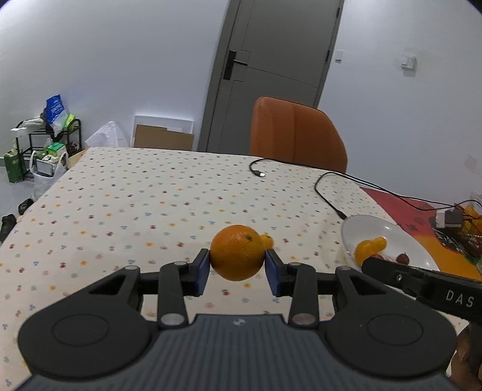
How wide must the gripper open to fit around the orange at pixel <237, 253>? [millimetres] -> 37 millimetres
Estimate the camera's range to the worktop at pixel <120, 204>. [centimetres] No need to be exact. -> 29 centimetres
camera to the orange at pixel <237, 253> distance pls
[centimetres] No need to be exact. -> 14 centimetres
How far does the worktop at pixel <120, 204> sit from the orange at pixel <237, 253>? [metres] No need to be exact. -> 0.22 metres
